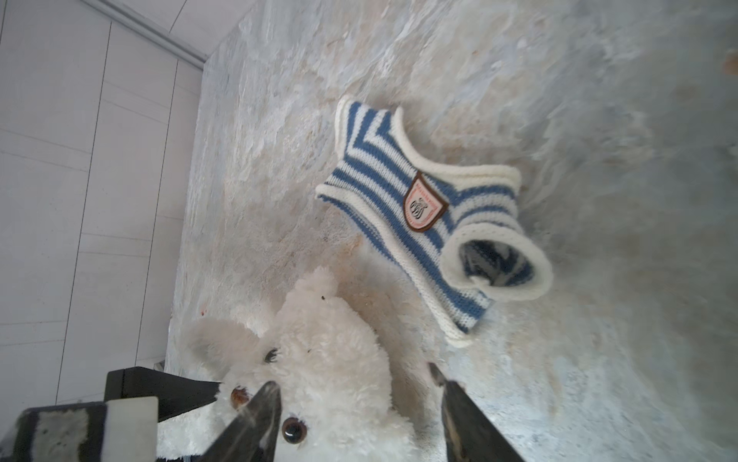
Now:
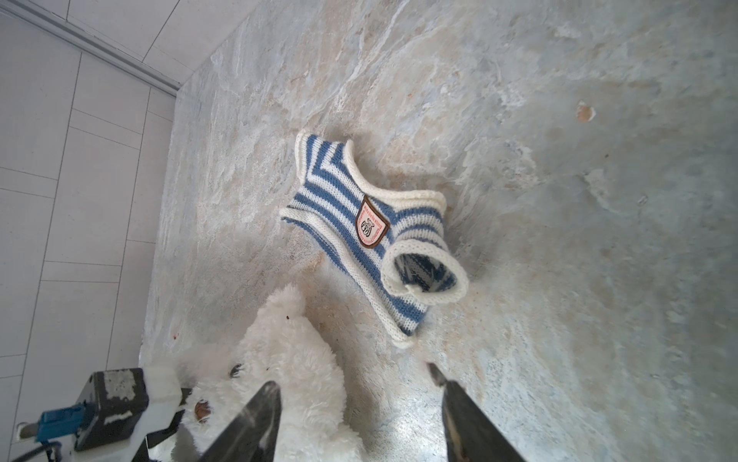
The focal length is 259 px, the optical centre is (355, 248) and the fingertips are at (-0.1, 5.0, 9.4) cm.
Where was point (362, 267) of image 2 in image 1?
[409, 253]
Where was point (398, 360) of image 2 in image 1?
[448, 359]
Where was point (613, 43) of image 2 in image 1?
out of view
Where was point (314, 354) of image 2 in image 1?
[358, 334]
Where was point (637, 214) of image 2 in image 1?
out of view
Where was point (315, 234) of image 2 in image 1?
[354, 214]
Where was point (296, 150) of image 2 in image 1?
[336, 120]
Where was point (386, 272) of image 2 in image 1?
[448, 260]
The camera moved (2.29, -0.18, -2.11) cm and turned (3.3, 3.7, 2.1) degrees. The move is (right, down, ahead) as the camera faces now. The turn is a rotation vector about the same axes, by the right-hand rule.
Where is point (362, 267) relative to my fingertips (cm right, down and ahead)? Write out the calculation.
Same point in image 1: (409, 253)
Lens distortion: small
Without the rotation = (409, 253) rotated by (-3.3, -3.7, -2.1) degrees = (392, 266)
Shift in x = 392 - 362 = 30 px
Pixels from centre = 392 - 355 = 37 px
Depth = (focal length × move right - pixels from centre × move ahead) / shift = (259 × 2.29 - 37 × (-2.11)) / 30 = (593.11 - (-78.07)) / 30 = 671.18 / 30 = 22.4 cm
Right of the camera = (x - centre x) × depth / focal length = (362 - 355) × 22.4 / 259 = 0.6 cm
Down from the camera = (y - centre y) × depth / focal length = (267 - 248) × 22.4 / 259 = 1.6 cm
From the fingertips = (right, down, depth) - fingertips = (0.6, 1.6, 22.4) - (-0.1, 5.0, 9.4) = (0.7, -3.4, 13.0) cm
Would closing now pinch that exact spot? no
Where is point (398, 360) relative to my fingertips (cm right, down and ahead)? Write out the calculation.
Same point in image 1: (448, 359)
Lens distortion: small
Without the rotation = (448, 359) rotated by (-3.3, -3.7, -2.1) degrees = (436, 371)
Shift in x = 436 - 398 = 38 px
Pixels from centre = 436 - 355 = 81 px
Depth = (focal length × move right - pixels from centre × move ahead) / shift = (259 × 2.29 - 81 × (-2.11)) / 38 = (593.11 - (-170.91)) / 38 = 764.02 / 38 = 20.1 cm
Right of the camera ≈ 3.3 cm
Down from the camera ≈ 8.1 cm
From the fingertips = (right, down, depth) - fingertips = (3.3, 8.1, 20.1) - (-0.1, 5.0, 9.4) = (3.4, 3.1, 10.7) cm
Would closing now pinch that exact spot? no
